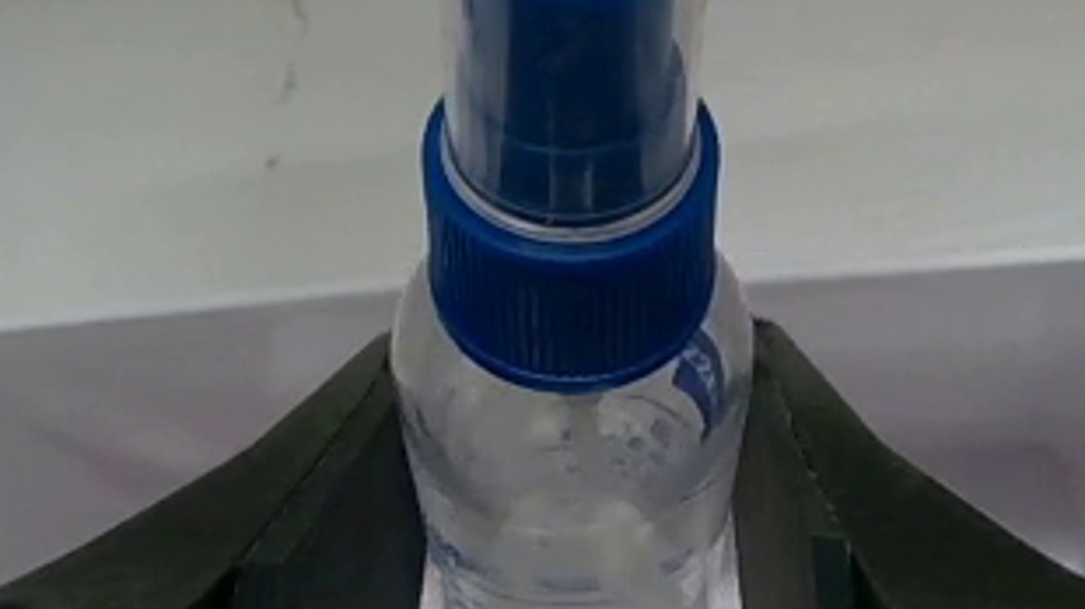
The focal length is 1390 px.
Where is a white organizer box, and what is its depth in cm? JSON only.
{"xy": [1058, 390], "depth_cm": 22.4}
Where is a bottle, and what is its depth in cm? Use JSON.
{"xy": [575, 327], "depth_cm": 10.9}
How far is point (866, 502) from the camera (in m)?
0.094
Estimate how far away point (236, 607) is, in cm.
7.8
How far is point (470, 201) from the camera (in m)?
0.106
